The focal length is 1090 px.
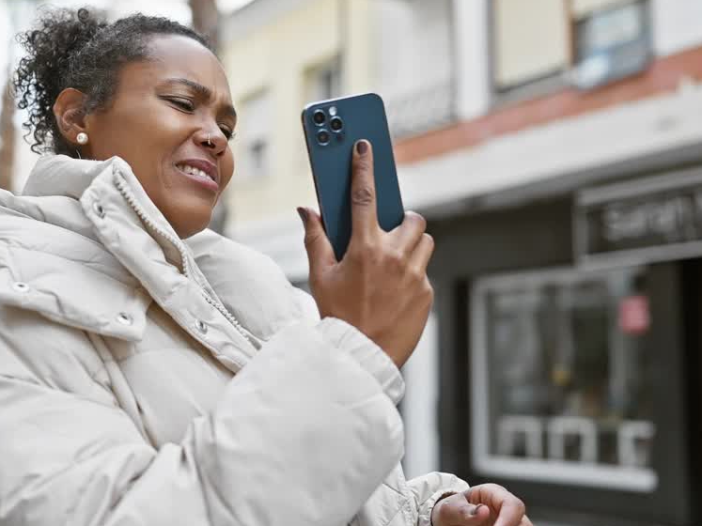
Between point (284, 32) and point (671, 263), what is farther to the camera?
point (284, 32)

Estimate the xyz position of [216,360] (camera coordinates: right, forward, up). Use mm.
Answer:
(-178, 1443, -129)

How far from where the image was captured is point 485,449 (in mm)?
14432

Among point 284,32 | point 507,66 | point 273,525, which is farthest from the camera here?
point 284,32

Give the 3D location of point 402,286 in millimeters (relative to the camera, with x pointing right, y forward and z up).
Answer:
(61, 1312, -27)

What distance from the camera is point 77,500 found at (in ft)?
3.82

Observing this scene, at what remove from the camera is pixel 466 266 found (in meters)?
14.3

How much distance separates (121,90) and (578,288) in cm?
1204

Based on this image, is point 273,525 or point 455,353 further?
point 455,353

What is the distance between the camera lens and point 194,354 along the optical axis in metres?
1.43

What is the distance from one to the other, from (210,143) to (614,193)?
10.9 meters

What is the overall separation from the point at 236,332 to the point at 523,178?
11.6 metres

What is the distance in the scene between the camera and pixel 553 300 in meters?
13.6

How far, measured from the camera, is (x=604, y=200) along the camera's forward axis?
1220 cm

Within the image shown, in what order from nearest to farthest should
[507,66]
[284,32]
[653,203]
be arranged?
1. [653,203]
2. [507,66]
3. [284,32]

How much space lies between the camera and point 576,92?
12.3 meters

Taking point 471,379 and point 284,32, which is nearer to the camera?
point 471,379

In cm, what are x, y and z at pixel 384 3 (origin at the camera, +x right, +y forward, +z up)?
(51, 1660, 395)

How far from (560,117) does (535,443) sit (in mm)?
4088

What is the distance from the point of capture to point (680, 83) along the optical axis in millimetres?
11123

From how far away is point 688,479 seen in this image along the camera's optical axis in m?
11.3

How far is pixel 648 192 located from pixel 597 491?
3414 millimetres

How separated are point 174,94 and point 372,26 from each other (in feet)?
50.7
